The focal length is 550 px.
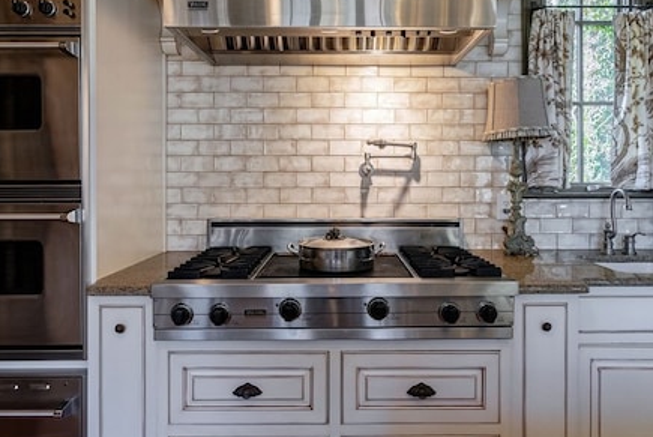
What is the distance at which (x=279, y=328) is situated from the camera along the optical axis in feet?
6.10

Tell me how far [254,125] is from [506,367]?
4.92 ft

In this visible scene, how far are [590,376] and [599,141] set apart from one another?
1.24 meters

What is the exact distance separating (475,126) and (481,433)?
1.33 m

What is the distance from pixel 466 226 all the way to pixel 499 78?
2.33 ft

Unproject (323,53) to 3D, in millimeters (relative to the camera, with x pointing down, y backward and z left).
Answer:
(-745, -2437, 13)

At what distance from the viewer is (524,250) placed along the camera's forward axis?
2.39m

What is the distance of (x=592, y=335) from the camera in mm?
1937

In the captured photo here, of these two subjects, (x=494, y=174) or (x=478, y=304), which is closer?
(x=478, y=304)

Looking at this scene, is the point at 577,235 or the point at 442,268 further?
the point at 577,235

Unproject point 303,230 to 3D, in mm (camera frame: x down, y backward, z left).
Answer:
(53, -2571, 103)

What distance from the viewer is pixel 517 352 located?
1877 millimetres

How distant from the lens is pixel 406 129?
254cm

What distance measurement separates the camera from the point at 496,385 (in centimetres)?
188

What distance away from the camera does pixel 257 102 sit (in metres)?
2.55

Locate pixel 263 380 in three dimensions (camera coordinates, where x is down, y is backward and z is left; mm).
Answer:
(538, -1892, 209)

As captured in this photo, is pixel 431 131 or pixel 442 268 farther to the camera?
pixel 431 131

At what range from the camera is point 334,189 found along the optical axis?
2.58 metres

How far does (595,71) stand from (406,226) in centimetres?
122

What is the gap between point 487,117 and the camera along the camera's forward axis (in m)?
2.51

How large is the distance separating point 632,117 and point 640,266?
69 centimetres
